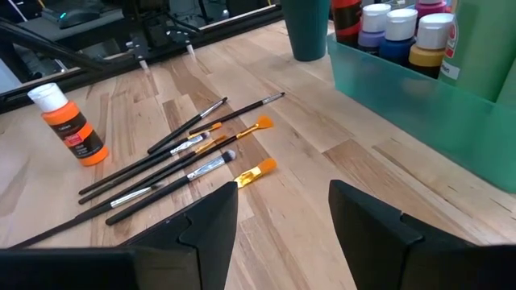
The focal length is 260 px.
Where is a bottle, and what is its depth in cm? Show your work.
Position in the image: (61, 115)
Edge pixels: (56, 133), (80, 113)
Span in the image = sqrt((80 - 56)**2 + (133 - 113)**2) = 31 px
True span ~ 3.3 cm
Depth = focal length * true span / span in the image = 260 * 3.3 / 31 = 27.7 cm
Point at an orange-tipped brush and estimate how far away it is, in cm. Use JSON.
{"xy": [266, 166], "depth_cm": 25.2}
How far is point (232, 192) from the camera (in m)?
0.092
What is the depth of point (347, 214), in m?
0.087
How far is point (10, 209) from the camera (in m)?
0.284
